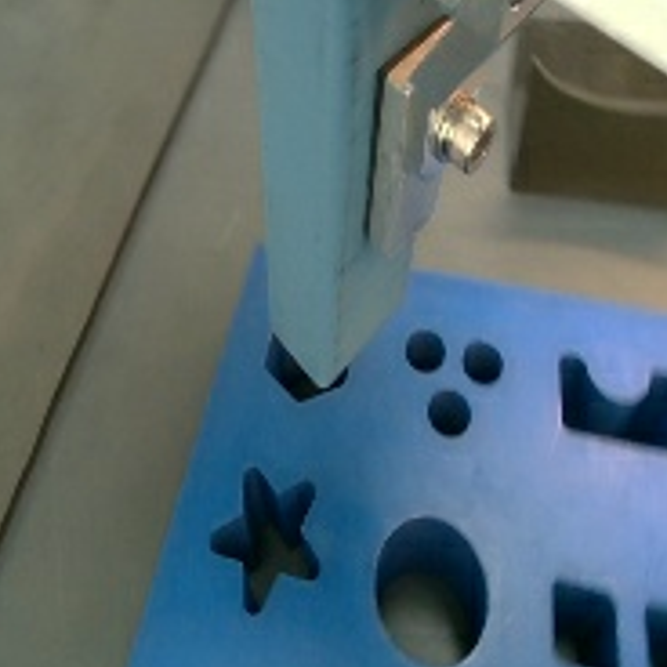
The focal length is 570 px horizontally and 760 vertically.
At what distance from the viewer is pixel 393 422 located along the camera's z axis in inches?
10.02

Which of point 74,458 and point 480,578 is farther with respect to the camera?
point 74,458

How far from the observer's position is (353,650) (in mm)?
213

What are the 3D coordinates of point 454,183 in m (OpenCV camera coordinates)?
(0.084, -0.078, 0.390)

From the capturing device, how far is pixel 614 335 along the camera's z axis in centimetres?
26.9

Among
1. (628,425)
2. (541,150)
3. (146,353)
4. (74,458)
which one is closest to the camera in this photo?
(628,425)

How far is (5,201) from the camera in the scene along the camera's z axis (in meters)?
0.318

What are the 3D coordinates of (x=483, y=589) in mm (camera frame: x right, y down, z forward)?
(58, 74, 225)

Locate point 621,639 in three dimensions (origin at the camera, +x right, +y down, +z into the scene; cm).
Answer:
(10.4, 8.3, 21.1)

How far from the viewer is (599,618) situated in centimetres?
22.5

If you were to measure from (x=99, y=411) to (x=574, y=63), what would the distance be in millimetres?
370

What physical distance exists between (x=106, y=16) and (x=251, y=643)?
342 mm

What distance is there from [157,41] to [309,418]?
29.0 centimetres

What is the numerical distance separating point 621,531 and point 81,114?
35.4 centimetres

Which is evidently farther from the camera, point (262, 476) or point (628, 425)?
point (628, 425)

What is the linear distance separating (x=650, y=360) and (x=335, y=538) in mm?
156

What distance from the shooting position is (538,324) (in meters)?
0.273

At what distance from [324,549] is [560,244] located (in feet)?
0.735

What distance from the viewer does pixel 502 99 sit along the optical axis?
0.428m

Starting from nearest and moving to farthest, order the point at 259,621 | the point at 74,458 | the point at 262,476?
the point at 259,621, the point at 262,476, the point at 74,458

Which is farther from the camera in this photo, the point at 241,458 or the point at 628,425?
the point at 628,425

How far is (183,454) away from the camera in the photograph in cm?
30.7

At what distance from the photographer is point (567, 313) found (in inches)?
10.85
